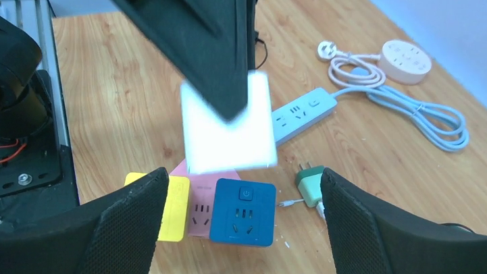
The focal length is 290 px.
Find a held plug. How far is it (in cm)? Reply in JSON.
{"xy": [228, 128], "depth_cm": 12.5}
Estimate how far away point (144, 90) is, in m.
0.46
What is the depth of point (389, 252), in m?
0.07
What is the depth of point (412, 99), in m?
0.50
